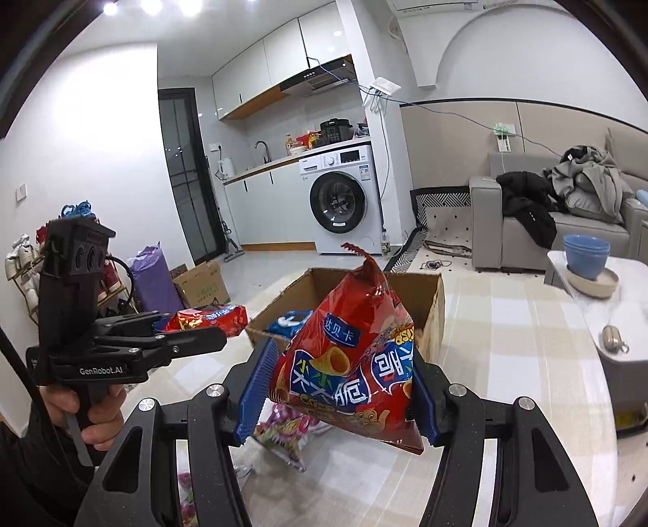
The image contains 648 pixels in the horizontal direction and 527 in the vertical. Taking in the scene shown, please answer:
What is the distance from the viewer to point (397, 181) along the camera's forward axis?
2006 mm

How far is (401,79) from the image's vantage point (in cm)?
173.5

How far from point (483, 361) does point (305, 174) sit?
2.22 metres

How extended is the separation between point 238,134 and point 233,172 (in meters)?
0.60

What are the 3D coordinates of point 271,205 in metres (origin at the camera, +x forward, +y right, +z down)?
(2.611, -0.712, -0.829)

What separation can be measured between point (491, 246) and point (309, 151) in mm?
1735

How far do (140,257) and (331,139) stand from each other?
1831 millimetres

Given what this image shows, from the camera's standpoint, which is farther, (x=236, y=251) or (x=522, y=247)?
(x=236, y=251)

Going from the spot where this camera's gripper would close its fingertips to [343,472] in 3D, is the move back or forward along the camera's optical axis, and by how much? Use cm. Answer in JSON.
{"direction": "forward", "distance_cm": 7.4}

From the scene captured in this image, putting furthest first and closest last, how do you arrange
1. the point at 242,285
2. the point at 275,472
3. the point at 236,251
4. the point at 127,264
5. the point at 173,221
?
the point at 236,251 → the point at 242,285 → the point at 173,221 → the point at 127,264 → the point at 275,472

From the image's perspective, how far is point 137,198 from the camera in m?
1.40

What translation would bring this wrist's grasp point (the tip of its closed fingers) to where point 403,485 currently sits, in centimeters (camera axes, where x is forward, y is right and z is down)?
(4.9, 6.7, 16.9)

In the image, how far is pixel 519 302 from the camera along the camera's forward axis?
39.7 centimetres

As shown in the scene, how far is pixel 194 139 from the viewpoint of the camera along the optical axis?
235.1 centimetres

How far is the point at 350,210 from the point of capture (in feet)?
7.05

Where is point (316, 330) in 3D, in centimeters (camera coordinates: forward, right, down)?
(9.7, -0.7, 2.0)

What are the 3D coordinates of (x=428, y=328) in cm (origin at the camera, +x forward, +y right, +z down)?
(23.4, 9.3, 4.8)

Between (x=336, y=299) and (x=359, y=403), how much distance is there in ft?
0.14

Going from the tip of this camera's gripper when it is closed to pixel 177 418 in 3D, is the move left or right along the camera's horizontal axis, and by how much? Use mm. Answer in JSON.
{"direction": "left", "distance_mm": 54}

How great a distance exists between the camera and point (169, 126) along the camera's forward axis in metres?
2.02

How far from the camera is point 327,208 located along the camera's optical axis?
7.238 ft

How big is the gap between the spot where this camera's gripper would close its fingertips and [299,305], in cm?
25.4

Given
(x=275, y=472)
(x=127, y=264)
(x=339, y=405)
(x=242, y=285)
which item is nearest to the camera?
(x=339, y=405)

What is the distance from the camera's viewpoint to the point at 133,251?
1447 millimetres

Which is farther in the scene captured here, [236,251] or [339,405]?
[236,251]

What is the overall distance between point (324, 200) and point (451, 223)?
4.127ft
